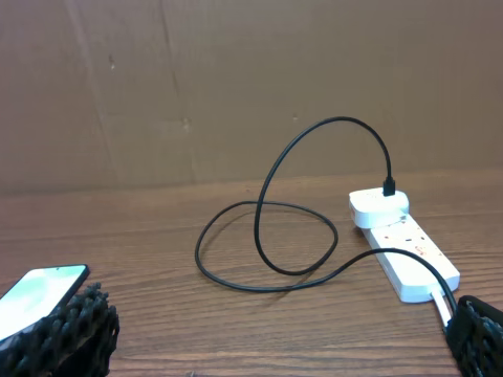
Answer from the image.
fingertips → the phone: 40 cm
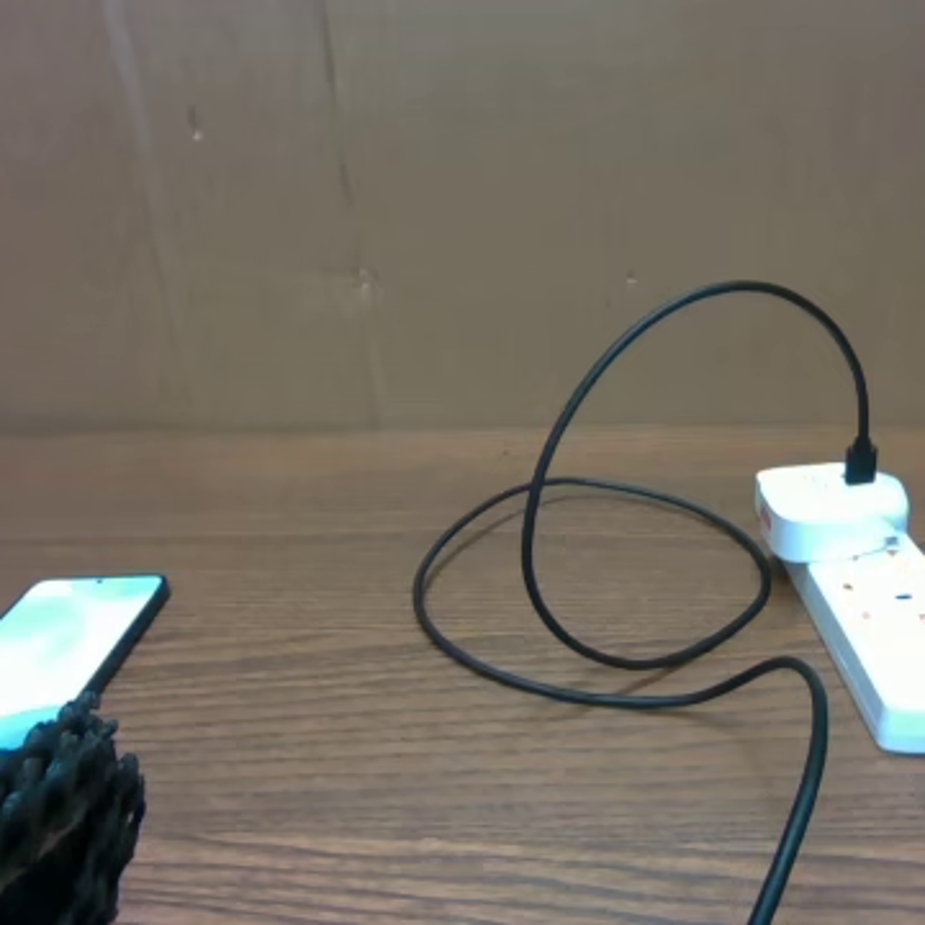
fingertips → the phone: 40 cm
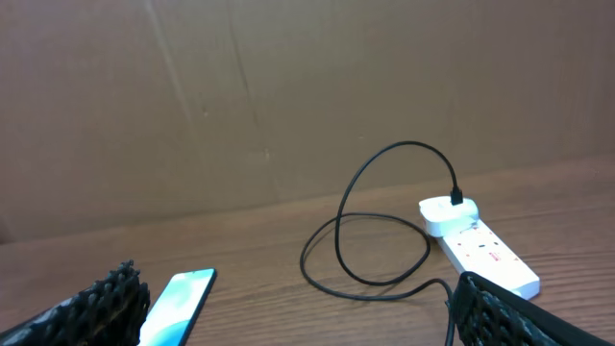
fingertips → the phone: 40 cm
